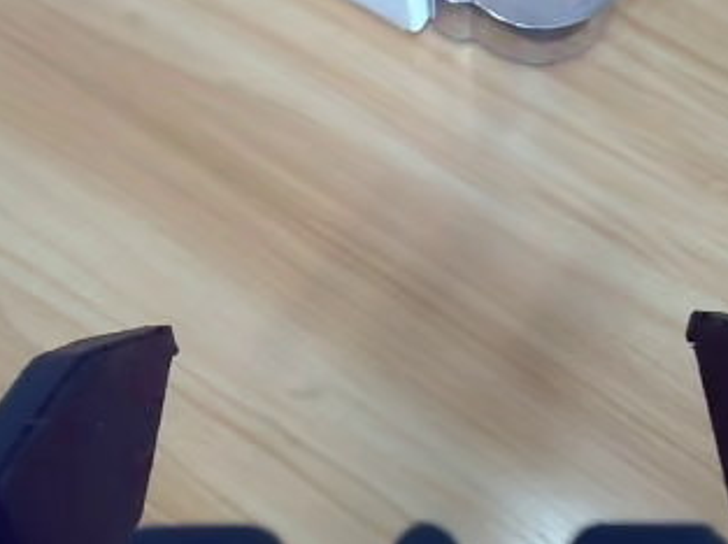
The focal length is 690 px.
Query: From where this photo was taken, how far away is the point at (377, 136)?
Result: 30.2 cm.
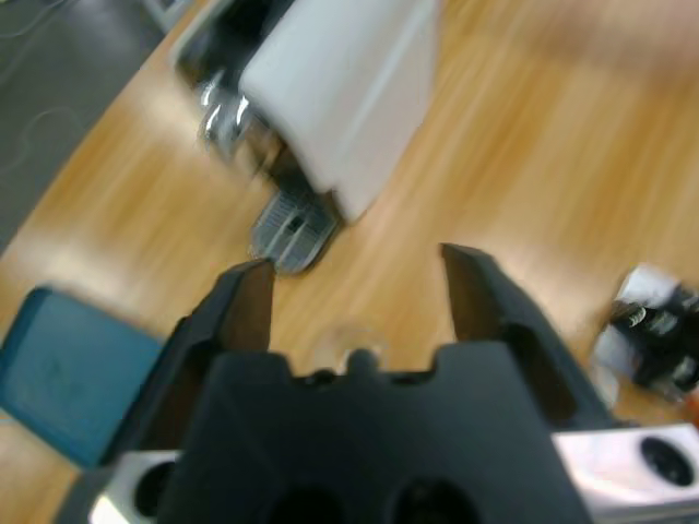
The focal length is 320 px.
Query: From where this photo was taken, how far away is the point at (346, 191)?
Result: 30.7 cm.
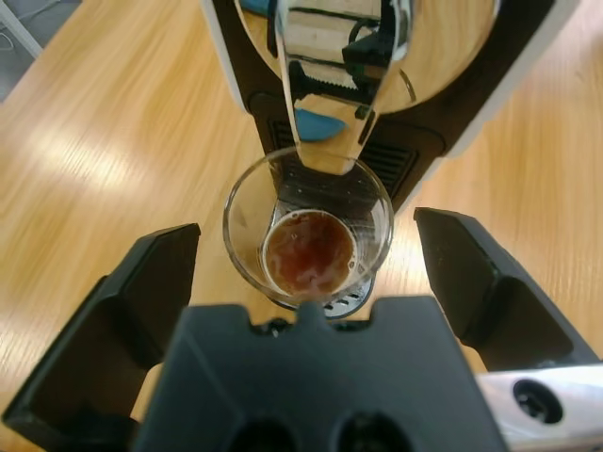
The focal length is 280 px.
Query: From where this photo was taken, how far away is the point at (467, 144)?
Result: 11.0 cm.
